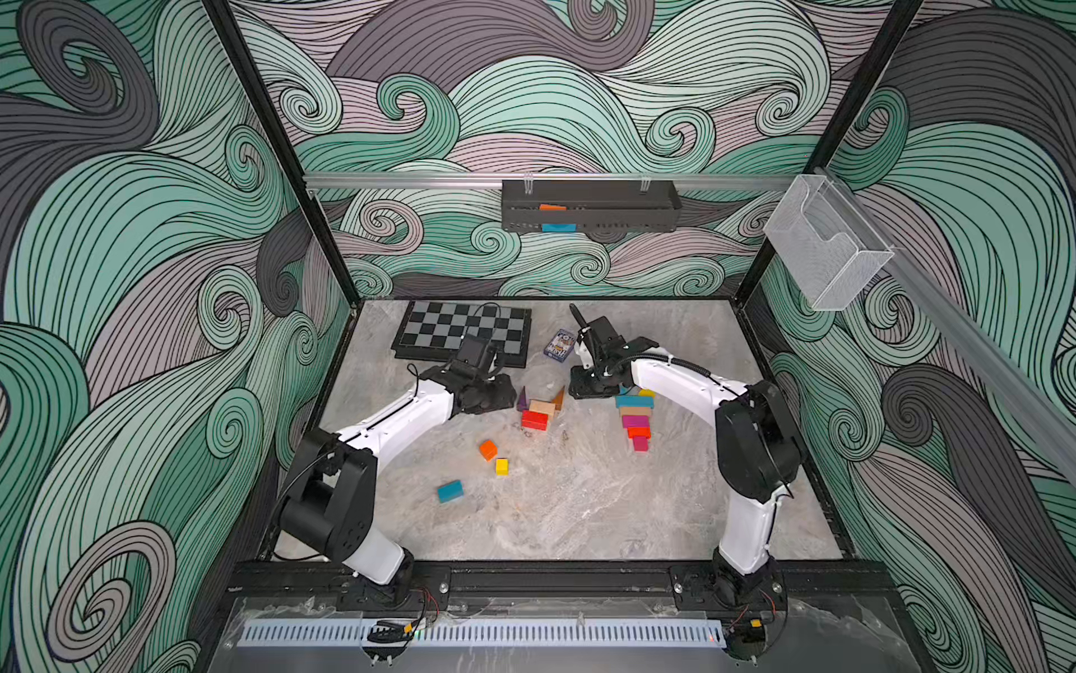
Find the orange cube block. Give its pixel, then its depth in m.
(488, 450), 0.901 m
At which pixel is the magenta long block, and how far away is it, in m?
(629, 420), 0.979 m
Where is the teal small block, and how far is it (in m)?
(455, 489), 0.857 m
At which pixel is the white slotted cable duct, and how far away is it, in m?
(673, 633), 0.713 m
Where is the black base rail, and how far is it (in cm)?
(824, 588), 76.1 cm
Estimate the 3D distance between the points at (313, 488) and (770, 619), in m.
0.782
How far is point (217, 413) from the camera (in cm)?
73.4
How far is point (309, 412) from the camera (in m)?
1.036
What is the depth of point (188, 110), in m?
0.674
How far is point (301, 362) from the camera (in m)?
1.003
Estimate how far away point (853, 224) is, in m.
0.817
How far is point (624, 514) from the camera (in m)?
0.842
